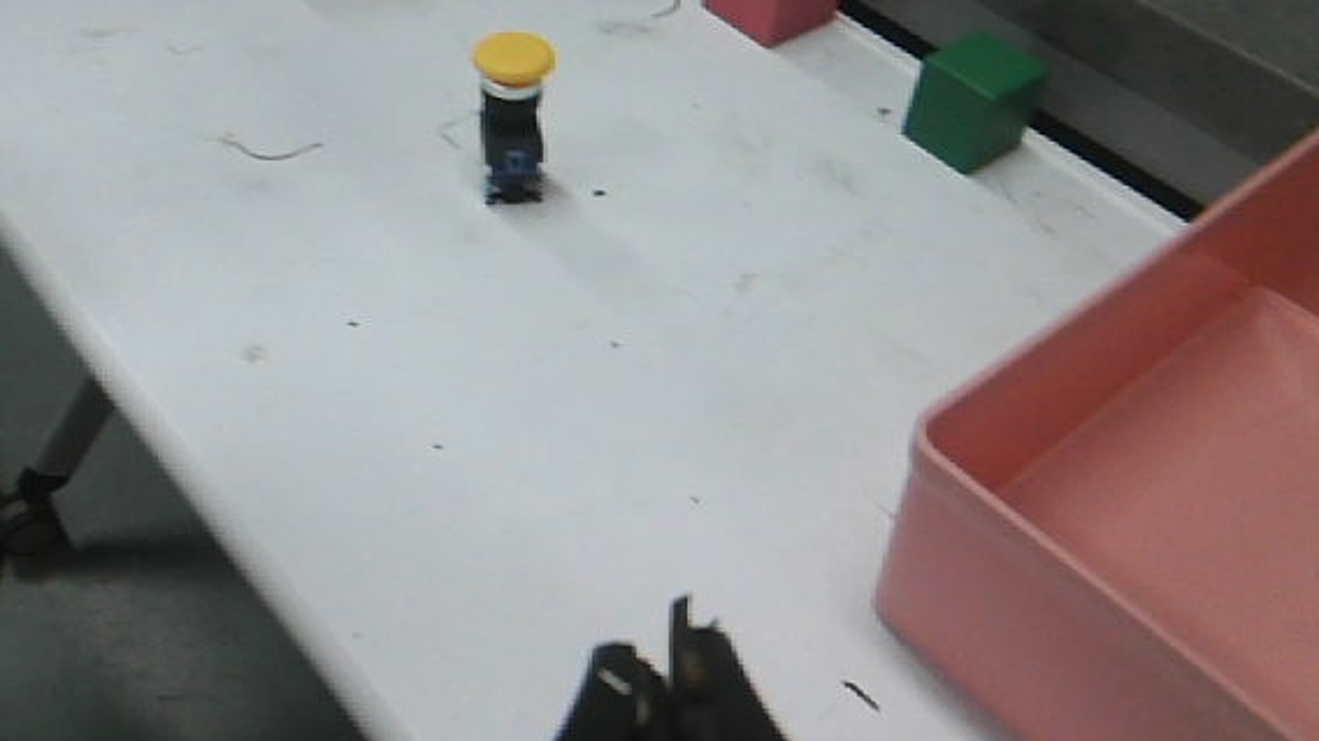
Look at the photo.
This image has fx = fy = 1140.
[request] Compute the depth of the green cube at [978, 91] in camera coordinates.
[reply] 587 mm, roughly.
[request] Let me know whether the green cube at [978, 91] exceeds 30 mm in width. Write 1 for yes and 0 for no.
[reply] 1
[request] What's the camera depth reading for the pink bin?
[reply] 466 mm.
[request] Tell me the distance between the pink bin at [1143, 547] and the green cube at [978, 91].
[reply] Straight line: 252 mm.
